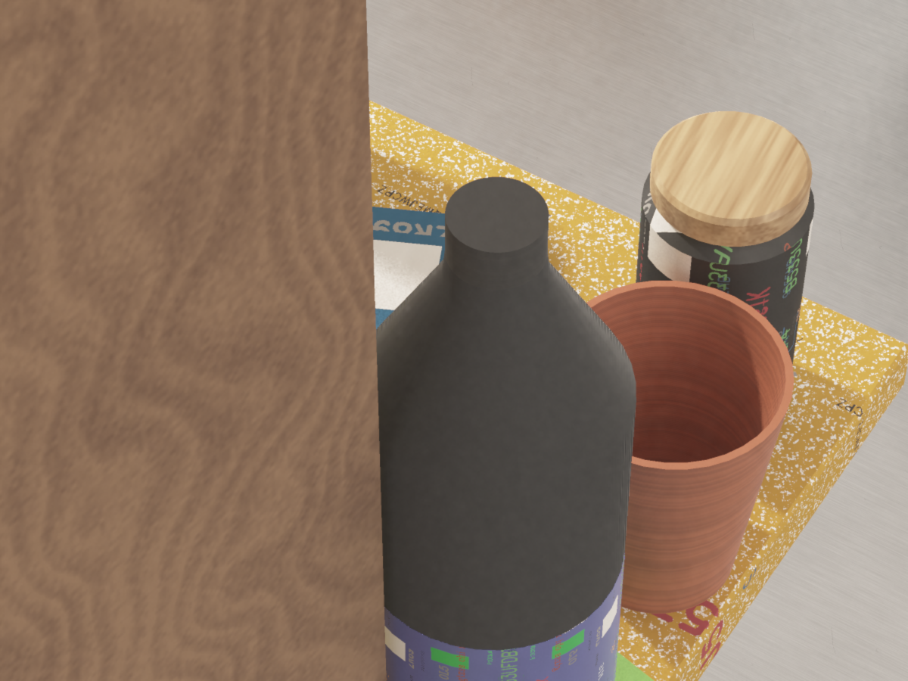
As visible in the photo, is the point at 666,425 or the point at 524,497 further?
the point at 666,425

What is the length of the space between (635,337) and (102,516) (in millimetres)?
388

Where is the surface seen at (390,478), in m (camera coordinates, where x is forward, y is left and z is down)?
(0.878, 0.019, 0.042)

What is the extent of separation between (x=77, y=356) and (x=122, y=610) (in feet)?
0.36

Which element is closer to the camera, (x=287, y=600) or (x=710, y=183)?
(x=287, y=600)

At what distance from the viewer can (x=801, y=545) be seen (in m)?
1.95

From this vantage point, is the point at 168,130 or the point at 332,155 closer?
the point at 168,130

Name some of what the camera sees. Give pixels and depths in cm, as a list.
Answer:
- bottle (502, 458): 86.0 cm

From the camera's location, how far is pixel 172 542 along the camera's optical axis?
79.1 centimetres

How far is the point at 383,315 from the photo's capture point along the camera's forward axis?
1.20 metres

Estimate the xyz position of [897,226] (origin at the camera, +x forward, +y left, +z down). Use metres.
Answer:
(2.143, -0.328, -0.084)

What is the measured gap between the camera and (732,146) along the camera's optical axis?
3.603 ft

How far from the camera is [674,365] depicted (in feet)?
3.66

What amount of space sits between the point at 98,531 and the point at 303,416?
0.261 feet

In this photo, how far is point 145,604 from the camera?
797mm

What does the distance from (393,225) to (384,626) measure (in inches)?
13.38

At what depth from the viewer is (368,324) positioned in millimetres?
813

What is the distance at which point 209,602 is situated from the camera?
0.83m
